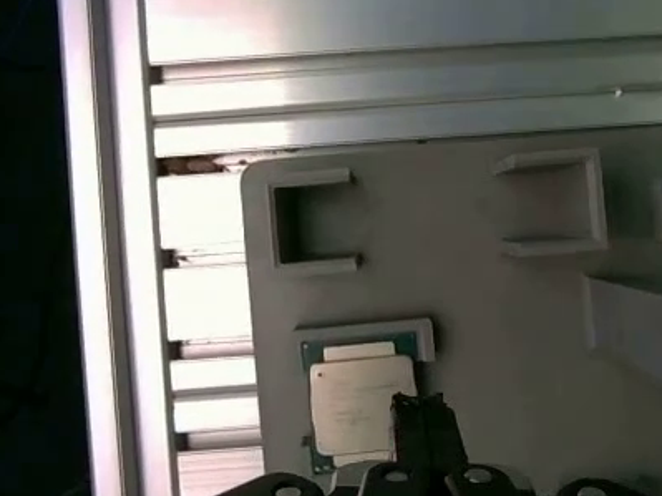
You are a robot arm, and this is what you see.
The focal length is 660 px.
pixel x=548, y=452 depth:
28.0 cm
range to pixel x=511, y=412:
28.0 cm
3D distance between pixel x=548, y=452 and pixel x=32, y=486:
111.6 cm
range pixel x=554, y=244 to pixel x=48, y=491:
115.9 cm
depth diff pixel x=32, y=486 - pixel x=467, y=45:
89.2 cm
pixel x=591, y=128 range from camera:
27.8 cm
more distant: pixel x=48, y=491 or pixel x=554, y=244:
pixel x=48, y=491
